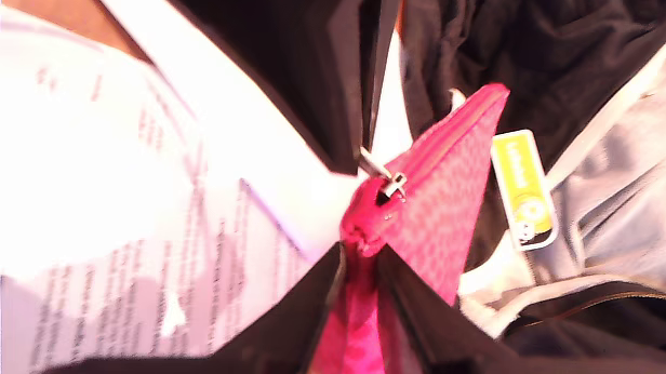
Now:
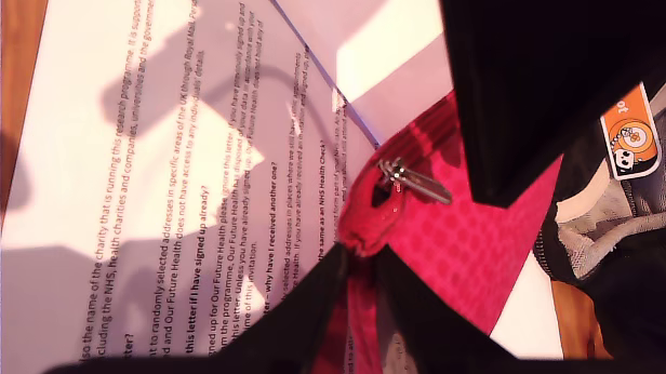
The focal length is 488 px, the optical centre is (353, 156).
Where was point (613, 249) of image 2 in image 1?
[516, 317]
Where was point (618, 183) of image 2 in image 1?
[520, 253]
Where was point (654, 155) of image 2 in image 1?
[550, 227]
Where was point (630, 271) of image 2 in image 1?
[529, 341]
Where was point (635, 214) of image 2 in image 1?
[535, 283]
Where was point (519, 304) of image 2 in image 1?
out of view
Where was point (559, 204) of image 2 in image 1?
[463, 276]
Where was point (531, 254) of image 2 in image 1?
hidden
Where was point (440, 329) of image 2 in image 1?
on the gripper
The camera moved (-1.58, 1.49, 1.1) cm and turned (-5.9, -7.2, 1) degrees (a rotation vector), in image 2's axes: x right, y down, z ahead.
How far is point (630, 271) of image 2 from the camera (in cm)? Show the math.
Match in image 1: (529, 341)
Lens distortion: small
Corrected for the turn = (529, 341) rotated by (5.9, 7.2, -1) degrees = (598, 290)
Disparity in x = 598 − 630 = -32 px
Pixels from centre = 598 − 353 = 245 px
Depth = (focal length × move right − pixels from centre × move ahead) ÷ disparity = (488 × (-1.58) − 245 × 1.1) ÷ (-32) = (-771.04 − 269.5) ÷ (-32) = -1040.54 ÷ (-32) = 32.5 cm
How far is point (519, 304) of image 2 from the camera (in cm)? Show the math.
Match in image 1: out of view, so can't triangulate
Depth by eye ≈ 29.7 cm
